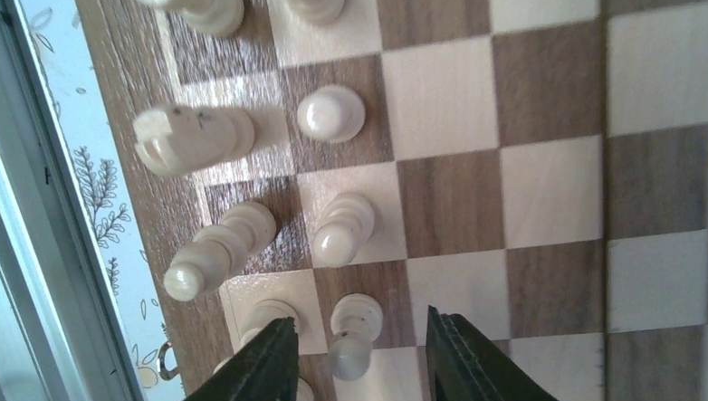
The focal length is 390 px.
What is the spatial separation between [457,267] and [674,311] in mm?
67

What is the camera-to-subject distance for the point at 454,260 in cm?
11.8

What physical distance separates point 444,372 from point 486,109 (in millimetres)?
69

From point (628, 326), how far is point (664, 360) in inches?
0.66

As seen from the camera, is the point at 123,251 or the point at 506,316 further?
the point at 123,251

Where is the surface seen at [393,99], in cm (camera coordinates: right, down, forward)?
(1.1, -2.9, 11.0)

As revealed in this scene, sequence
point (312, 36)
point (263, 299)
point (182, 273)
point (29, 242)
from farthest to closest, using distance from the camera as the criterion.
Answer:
1. point (29, 242)
2. point (263, 299)
3. point (312, 36)
4. point (182, 273)

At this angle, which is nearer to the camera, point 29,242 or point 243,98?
point 243,98

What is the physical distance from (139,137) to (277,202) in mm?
46

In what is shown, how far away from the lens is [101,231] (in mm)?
156

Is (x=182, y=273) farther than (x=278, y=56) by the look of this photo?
No

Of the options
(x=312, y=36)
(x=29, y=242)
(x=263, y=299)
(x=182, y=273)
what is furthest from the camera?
(x=29, y=242)

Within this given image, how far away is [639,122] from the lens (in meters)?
0.104

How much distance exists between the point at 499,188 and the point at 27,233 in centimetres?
17.9

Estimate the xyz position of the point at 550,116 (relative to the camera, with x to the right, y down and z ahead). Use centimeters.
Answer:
(5.4, -2.3, 10.6)

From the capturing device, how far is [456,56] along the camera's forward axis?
0.105 meters

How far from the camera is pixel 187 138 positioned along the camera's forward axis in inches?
3.39

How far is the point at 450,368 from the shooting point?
7.4 centimetres

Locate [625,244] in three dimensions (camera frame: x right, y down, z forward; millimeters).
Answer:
(80, 13, 111)

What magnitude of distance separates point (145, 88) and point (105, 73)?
0.043 feet

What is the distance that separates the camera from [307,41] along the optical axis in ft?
0.357

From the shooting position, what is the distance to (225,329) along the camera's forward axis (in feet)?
0.438

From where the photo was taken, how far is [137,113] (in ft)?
0.390
